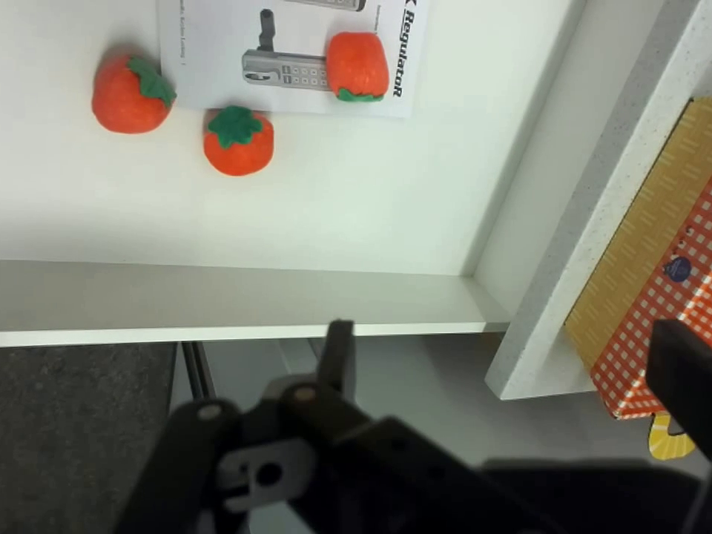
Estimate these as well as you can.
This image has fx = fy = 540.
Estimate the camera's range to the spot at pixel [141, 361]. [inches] 58.6in.
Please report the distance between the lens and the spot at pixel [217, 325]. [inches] 17.4in.
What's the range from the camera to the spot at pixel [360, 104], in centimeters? 47.3cm.
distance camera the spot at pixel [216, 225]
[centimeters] 49.1cm.
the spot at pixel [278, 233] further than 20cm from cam Yes.
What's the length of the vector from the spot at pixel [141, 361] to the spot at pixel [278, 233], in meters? 1.128m.
